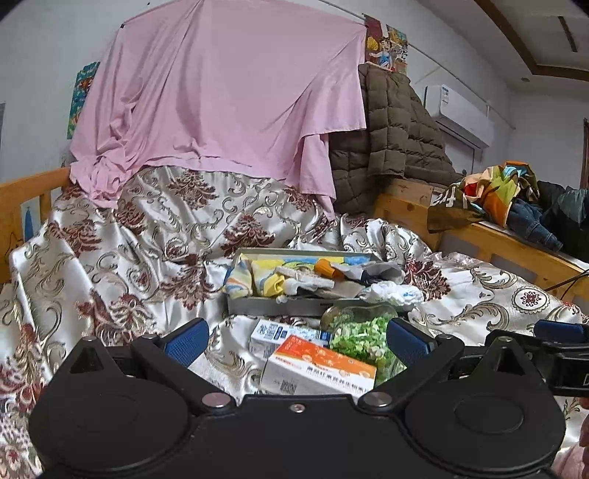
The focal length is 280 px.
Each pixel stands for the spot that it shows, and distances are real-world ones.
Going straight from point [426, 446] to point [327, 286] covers 0.414 meters.
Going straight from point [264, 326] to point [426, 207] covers 0.658 meters.
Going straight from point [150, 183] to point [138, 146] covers 0.321 meters.
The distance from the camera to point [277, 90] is 1.139 meters.
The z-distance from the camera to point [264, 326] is 0.419 meters.
